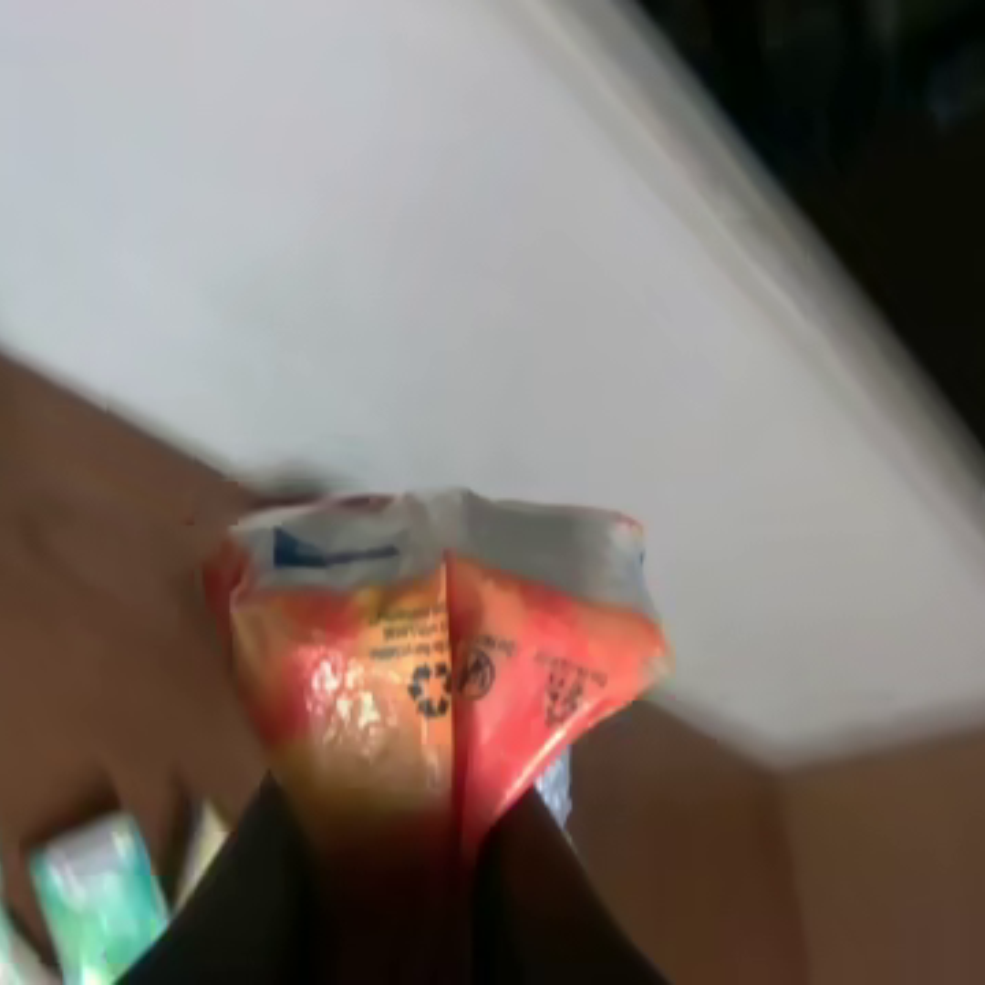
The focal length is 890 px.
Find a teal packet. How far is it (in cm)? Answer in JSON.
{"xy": [91, 874], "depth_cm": 43.2}
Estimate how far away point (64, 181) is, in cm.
43.9
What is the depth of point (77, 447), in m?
0.555
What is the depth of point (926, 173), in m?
0.542
